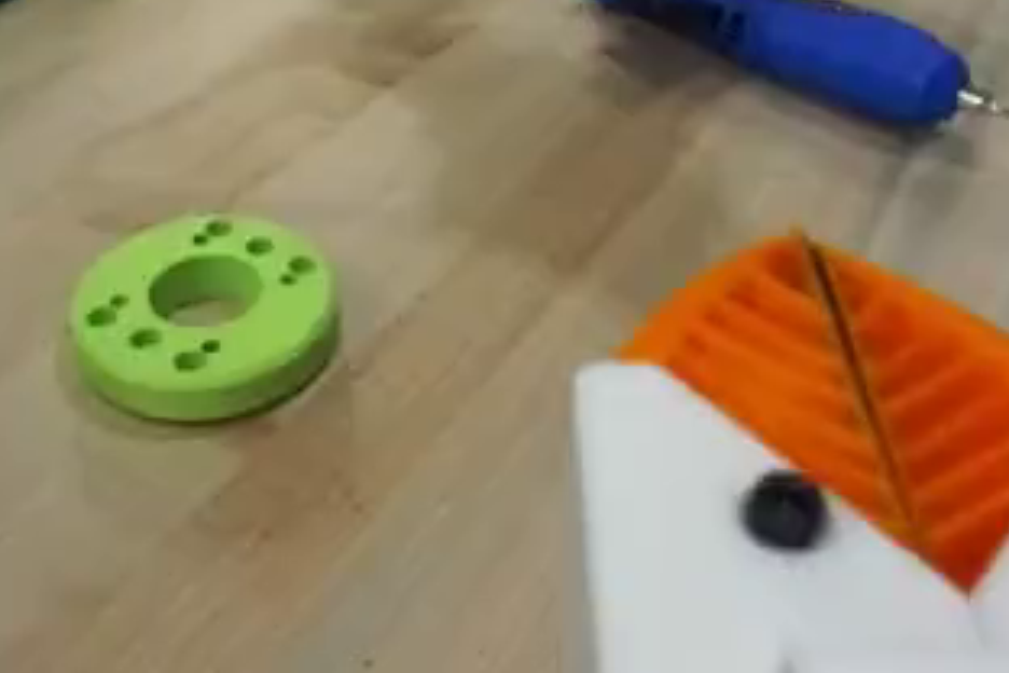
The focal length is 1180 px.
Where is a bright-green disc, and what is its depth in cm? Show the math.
Pixel: (202, 305)
Endpoints: (69, 317), (334, 317)
Apparent size = 334 − 69 = 265 px
Real size ≈ 8.7 cm
Depth = focal length × real size / apparent size = 1180 × 8.7 / 265 = 38.7 cm
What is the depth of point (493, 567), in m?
0.343
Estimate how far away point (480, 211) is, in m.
0.481
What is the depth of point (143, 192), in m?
0.477
